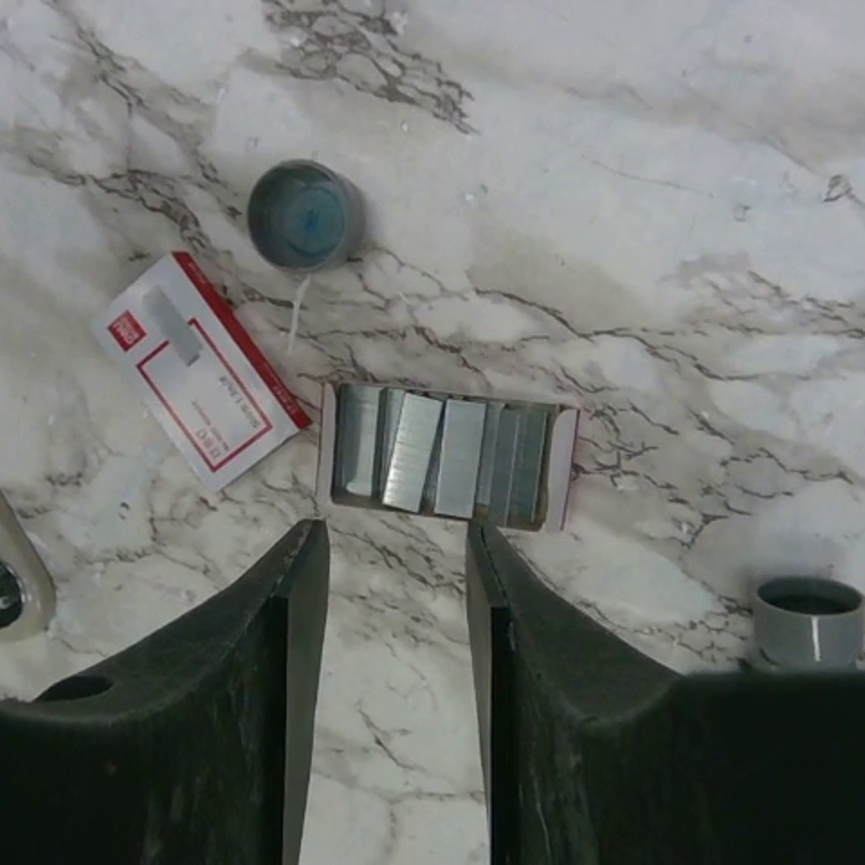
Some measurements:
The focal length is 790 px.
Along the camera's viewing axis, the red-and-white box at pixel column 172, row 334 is 24.6 centimeters out.
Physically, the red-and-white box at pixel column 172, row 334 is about 6.7 centimeters in length.
